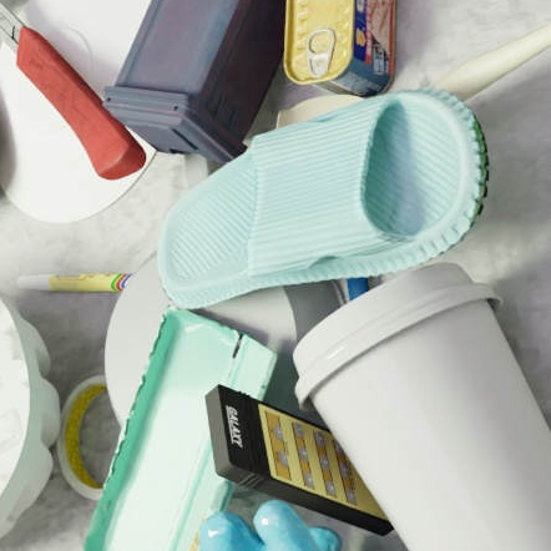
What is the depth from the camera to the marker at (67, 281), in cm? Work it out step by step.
Edges: (16, 284), (126, 282)
Physical span parallel to the image plane ≈ 8.9 cm
Apparent span = √((126 − 16)² + (284 − 282)²) = 110 px
Focal length ≈ 1140 px
Distance = focal length × physical span ÷ apparent span = 1140 × 8.9 ÷ 110 = 92.2 cm
